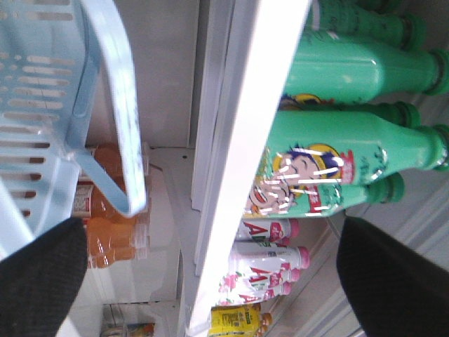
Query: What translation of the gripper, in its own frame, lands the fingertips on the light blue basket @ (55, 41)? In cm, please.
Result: It's 18.0 cm to the left, 4.6 cm up and 32.3 cm forward in the gripper's frame.
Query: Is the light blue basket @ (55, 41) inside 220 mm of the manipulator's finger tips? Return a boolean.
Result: false
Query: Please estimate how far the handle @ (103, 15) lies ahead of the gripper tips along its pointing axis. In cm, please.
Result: The handle @ (103, 15) is 6.0 cm ahead.
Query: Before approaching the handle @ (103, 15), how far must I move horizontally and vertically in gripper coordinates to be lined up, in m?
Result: The sideways and vertical offset from the gripper's axis to the handle @ (103, 15) is 0.047 m to the left and 0.073 m up.
